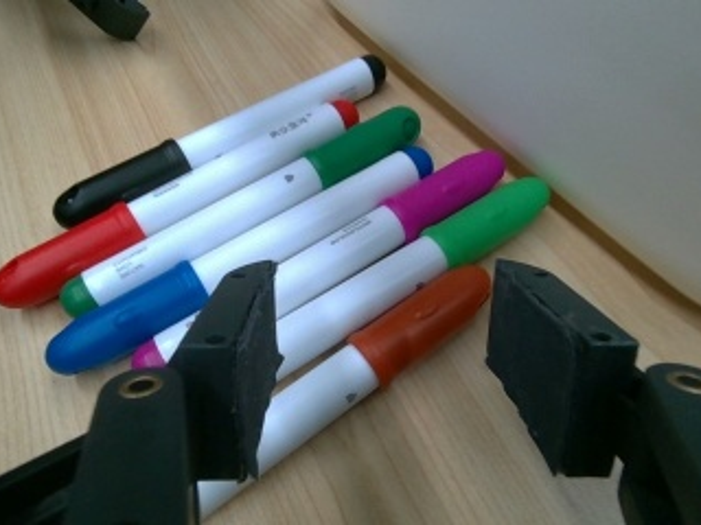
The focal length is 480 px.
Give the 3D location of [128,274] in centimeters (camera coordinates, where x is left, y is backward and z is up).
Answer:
(6.7, -14.2, -0.4)

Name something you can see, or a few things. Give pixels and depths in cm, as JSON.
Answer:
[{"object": "orange-capped marker", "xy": [421, 316], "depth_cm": 13.6}]

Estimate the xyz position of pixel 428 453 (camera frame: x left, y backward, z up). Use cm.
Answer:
(-2.1, -13.1, -5.3)

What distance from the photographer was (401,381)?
141mm

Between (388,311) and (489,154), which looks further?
(489,154)

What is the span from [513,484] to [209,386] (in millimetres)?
96

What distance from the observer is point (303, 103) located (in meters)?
0.179

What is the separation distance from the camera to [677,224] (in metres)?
0.130

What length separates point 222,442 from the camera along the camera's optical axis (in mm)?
70

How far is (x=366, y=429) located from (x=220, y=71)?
16.5 centimetres

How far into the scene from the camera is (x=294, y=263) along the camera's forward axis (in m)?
0.145

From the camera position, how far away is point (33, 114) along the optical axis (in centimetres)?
19.6

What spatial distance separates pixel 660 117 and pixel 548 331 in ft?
0.247

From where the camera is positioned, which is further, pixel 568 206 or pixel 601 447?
pixel 568 206

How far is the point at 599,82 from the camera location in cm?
12.5

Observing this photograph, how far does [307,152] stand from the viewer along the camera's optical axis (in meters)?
0.168

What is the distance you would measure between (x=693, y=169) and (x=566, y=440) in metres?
0.084

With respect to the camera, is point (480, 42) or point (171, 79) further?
point (171, 79)
